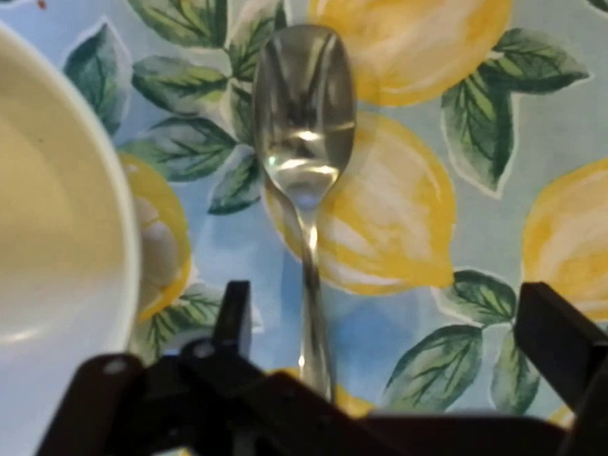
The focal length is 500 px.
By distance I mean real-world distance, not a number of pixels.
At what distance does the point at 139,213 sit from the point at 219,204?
0.103 feet

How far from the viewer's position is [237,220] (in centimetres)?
19.7

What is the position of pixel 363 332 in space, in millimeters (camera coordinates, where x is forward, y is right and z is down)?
(209, 25, 44)

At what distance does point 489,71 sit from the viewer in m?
0.194

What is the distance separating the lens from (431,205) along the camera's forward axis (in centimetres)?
20.2

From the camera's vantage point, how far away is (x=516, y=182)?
0.202m

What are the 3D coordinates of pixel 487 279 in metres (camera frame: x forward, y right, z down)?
(0.208, 0.075, 0.021)

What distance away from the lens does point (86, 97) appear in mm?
185

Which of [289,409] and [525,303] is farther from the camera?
[525,303]

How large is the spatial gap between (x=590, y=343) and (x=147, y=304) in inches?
6.06

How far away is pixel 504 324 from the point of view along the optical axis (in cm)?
21.3

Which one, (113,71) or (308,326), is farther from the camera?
(308,326)

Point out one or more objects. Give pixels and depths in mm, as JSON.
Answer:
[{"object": "spoon", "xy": [304, 109], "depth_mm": 180}]

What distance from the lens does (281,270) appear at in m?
0.202

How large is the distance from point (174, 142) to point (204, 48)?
3.7cm

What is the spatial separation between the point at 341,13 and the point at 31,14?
0.113m

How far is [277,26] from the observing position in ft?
0.608

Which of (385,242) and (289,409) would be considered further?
(385,242)
